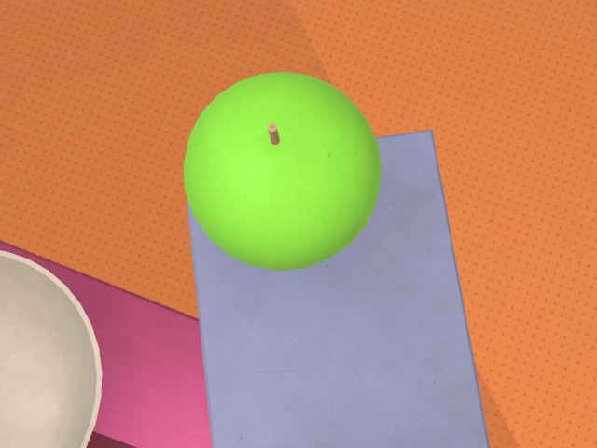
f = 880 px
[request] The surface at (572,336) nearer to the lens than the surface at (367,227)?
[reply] No
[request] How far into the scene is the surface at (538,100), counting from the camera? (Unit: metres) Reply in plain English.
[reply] Depth: 1.50 m.
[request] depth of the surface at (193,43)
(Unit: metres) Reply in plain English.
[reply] That's 1.57 m.
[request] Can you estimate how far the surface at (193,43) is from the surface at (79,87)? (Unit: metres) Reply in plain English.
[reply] 0.22 m or so.
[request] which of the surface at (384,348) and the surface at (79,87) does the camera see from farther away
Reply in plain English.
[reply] The surface at (79,87) sits farther back.
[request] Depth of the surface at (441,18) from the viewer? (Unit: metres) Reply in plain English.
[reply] I'd say 1.55 m.
